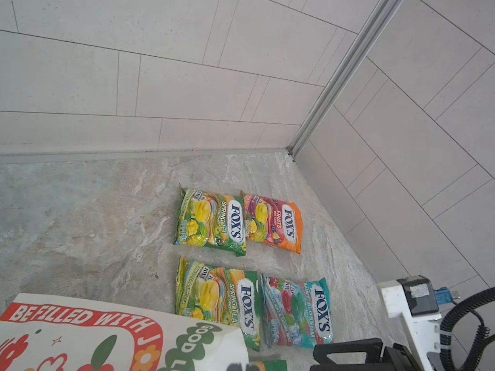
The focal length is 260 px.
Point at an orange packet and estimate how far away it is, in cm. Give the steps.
Location: (273, 218)
Opposite edges: (244, 216), (302, 229)
Apparent size = sqrt((302 - 244)**2 + (229 - 216)**2) = 59 px
Actual size ~ 15.1 cm
Depth = focal length * actual size / apparent size = 260 * 15.1 / 59 = 66.5 cm
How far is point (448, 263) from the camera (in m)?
0.606
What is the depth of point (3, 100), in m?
0.431
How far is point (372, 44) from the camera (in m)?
0.661
